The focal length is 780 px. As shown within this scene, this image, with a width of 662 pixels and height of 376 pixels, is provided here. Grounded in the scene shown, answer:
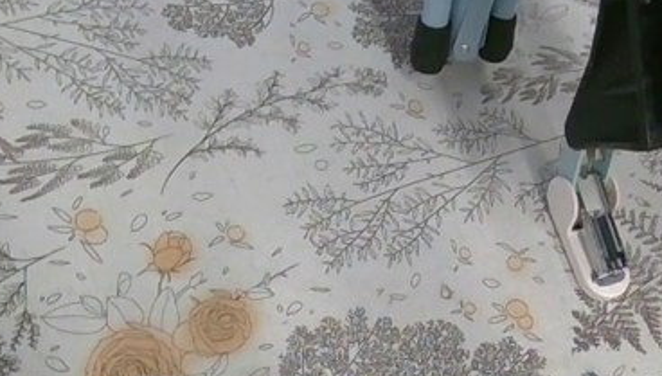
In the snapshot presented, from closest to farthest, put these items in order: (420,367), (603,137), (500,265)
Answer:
(603,137)
(420,367)
(500,265)

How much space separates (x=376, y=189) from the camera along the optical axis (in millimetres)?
385

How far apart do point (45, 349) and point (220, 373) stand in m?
0.071

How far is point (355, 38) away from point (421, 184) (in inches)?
3.47

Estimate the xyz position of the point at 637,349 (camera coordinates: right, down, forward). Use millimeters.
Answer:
(155, 81, 370)

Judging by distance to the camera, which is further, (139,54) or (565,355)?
(139,54)

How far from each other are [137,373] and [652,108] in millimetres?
232

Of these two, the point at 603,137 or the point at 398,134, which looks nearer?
the point at 603,137

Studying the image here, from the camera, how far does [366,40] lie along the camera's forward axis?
42.2cm

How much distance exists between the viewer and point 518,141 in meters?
0.411

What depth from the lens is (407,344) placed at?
1.157 feet

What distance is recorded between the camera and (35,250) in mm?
345

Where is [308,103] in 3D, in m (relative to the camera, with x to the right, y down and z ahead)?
(-0.010, -0.041, 0.400)

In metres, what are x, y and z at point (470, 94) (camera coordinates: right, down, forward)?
(0.076, -0.049, 0.419)

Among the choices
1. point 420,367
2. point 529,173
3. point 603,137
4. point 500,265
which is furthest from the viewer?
point 529,173

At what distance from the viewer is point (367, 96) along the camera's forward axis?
40.7cm

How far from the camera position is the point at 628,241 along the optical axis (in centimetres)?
39.6

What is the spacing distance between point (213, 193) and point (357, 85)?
0.096 m

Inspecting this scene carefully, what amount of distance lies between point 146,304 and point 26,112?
0.106 m

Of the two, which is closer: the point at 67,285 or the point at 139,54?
the point at 67,285

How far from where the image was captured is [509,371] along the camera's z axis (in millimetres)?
355

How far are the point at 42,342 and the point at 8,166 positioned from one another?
0.269ft

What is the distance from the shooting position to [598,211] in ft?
1.246
